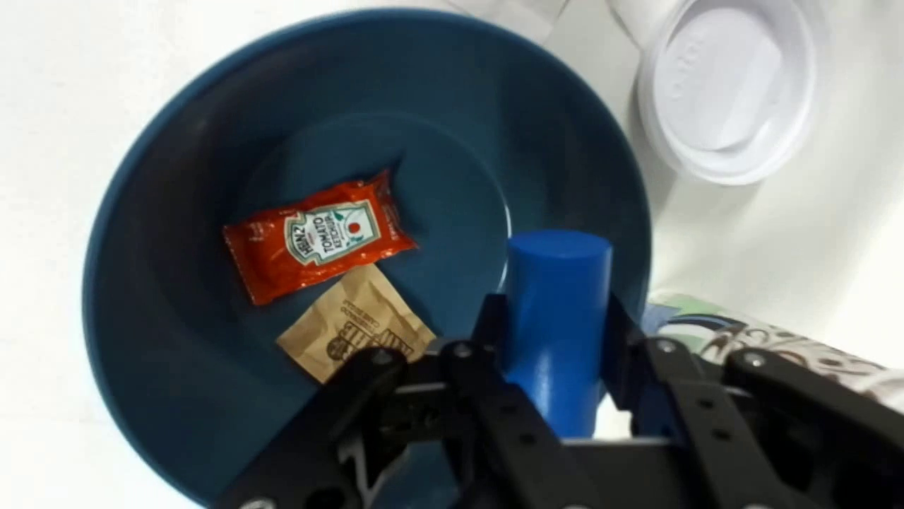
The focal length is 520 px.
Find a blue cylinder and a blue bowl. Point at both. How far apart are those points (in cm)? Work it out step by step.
Blue cylinder: pixel (559, 303), depth: about 14.7 cm
Blue bowl: pixel (395, 63), depth: about 17.3 cm
Difference in the image plane: about 9.2 cm
Depth difference = 17.3 - 14.7 = 2.6 cm
Straight-line distance = sqrt(difference in the image plane^2 + depth difference^2) = sqrt(9.2^2 + 2.6^2) = 9.6 cm
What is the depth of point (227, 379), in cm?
19.5
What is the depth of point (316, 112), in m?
0.187
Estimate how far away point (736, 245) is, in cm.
28.0
